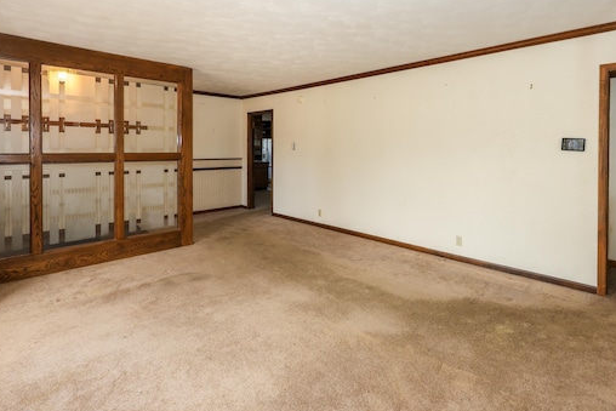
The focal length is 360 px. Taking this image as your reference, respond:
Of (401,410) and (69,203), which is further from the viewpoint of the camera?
(69,203)

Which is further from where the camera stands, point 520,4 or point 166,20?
point 166,20

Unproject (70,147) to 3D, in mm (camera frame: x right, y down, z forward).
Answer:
(-2630, -659, 4233)

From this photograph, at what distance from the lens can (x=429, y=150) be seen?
14.8 ft

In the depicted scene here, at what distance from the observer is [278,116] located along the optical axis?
6.90 metres

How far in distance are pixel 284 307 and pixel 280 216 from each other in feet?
13.0

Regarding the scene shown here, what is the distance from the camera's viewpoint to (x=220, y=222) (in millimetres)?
6615

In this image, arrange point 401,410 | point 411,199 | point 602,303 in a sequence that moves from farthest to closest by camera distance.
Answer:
1. point 411,199
2. point 602,303
3. point 401,410

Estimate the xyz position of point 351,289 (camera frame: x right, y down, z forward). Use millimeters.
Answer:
(426, 802, 3525)

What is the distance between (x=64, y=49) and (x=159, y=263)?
2.53 m

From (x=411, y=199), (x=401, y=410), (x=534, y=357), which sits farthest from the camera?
(x=411, y=199)

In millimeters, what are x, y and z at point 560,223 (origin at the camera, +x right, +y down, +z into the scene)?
(2530, 179, 3487)

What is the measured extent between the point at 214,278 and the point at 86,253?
5.28ft

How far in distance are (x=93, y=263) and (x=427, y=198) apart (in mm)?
4070

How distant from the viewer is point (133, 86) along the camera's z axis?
15.1ft

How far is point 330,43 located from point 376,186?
2.19 metres

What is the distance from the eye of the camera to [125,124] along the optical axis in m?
4.57

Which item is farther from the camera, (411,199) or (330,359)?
(411,199)

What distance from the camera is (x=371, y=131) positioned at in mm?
5220

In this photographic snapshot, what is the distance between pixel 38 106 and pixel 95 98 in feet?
1.87

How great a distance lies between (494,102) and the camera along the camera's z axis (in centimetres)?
387

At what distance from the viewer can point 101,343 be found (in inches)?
104

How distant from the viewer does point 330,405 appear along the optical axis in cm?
195
